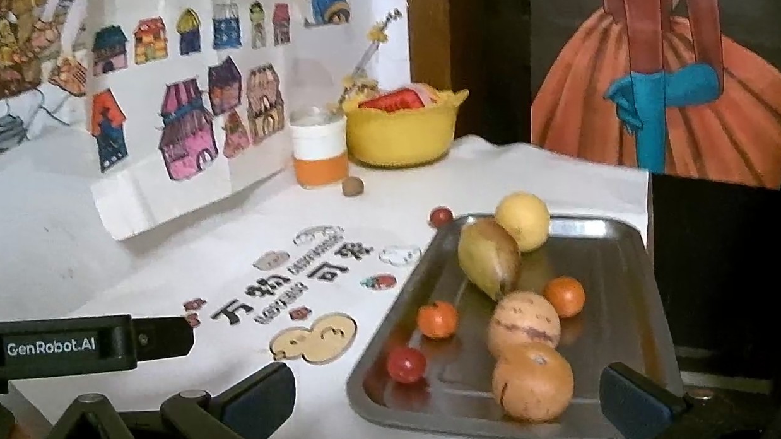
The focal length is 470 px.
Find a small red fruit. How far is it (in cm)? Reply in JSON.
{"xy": [408, 366], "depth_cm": 29.2}
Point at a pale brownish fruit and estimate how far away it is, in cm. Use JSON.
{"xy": [534, 383], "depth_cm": 23.9}
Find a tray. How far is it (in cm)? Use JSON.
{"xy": [622, 323], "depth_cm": 33.6}
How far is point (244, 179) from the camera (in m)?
0.562
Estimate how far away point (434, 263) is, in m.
0.435
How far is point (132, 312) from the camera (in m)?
0.367
